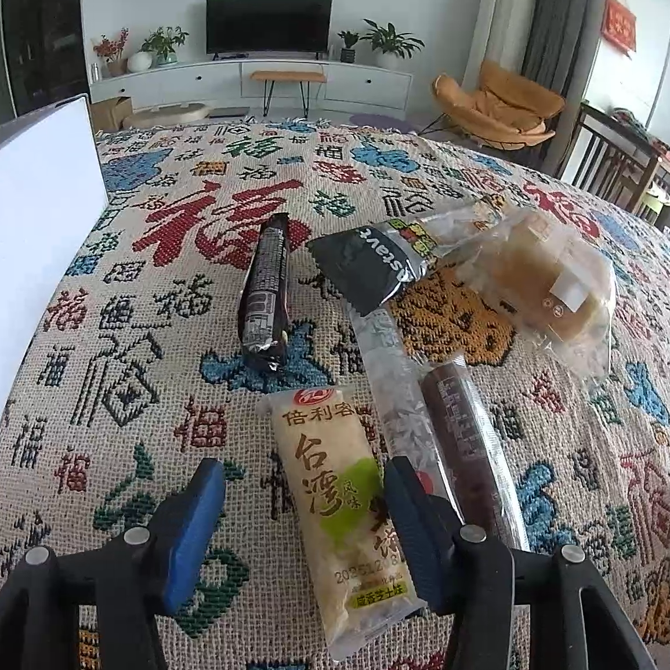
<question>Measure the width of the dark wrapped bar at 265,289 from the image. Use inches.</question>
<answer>Maybe 0.8 in.</answer>
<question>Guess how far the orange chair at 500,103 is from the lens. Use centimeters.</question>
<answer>I'd estimate 140.5 cm.</answer>
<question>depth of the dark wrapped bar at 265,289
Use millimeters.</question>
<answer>157 mm or so.</answer>
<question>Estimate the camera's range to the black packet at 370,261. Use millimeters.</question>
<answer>It's about 160 mm away.</answer>
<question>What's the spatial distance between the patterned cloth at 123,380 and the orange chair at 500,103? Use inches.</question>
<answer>93.8 in</answer>
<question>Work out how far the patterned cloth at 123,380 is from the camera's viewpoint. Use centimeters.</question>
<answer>Somewhere near 14.9 cm.</answer>
